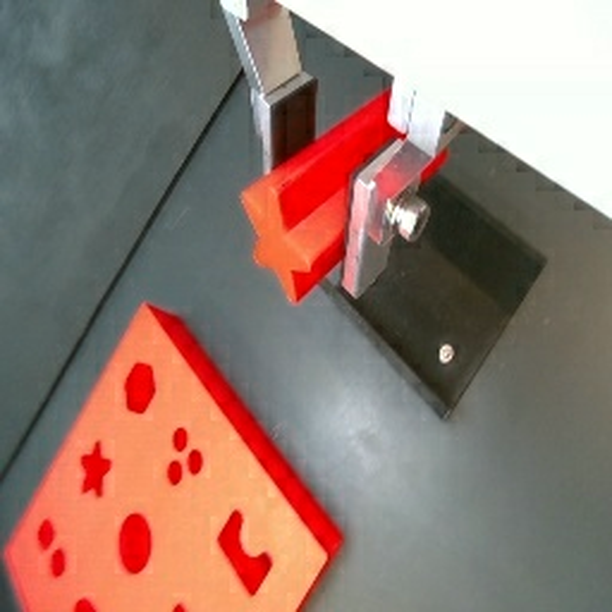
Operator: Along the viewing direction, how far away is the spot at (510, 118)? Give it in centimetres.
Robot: 6.7
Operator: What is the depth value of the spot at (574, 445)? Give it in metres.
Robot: 0.252
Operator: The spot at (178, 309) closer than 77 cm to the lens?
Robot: yes
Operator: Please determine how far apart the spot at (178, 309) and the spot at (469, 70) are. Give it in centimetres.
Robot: 36.1
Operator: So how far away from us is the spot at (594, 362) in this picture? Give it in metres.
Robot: 0.256
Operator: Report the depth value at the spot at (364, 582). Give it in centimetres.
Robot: 28.6
